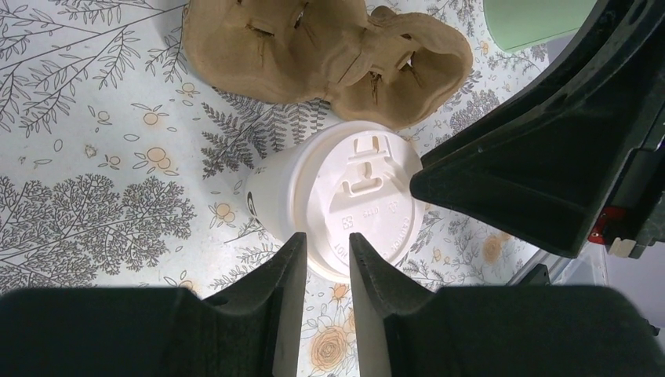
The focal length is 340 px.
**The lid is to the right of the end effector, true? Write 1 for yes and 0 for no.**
1

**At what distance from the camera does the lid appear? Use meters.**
0.175m.

